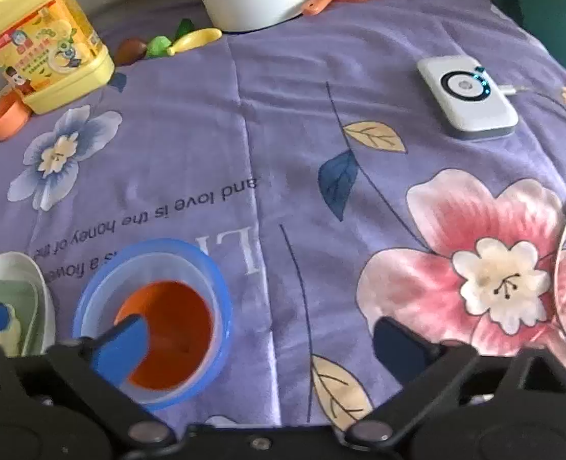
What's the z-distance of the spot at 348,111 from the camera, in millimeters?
It's roughly 310 millimeters from the lens.
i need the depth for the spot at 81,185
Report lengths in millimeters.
Depth: 349 millimeters.
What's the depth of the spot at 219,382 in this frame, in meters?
Looks like 0.216 meters.
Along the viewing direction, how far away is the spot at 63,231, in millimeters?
About 320 millimeters.
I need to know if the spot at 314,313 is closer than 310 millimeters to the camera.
yes
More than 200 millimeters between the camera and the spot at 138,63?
yes
